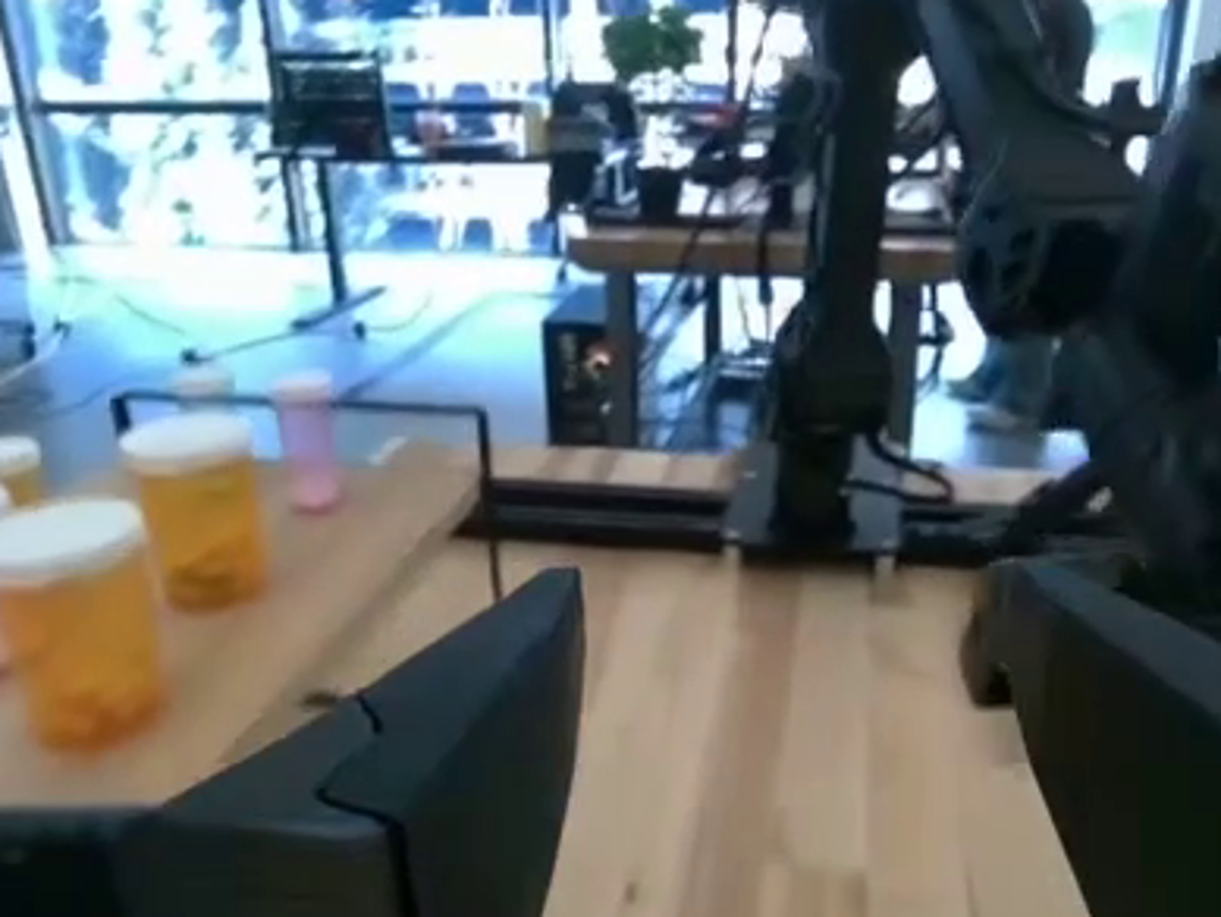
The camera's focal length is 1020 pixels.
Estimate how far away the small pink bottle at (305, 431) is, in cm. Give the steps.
Physical size ~ 6.5 cm
Edges: (299, 372), (313, 509)
Size in pixels = sqrt((313 - 299)**2 + (509 - 372)**2) = 138 px
Depth = focal length * physical size / size in pixels = 1020 * 6.5 / 138 = 48.0 cm
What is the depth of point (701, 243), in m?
2.019
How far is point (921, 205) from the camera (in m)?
2.268
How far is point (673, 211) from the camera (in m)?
2.216
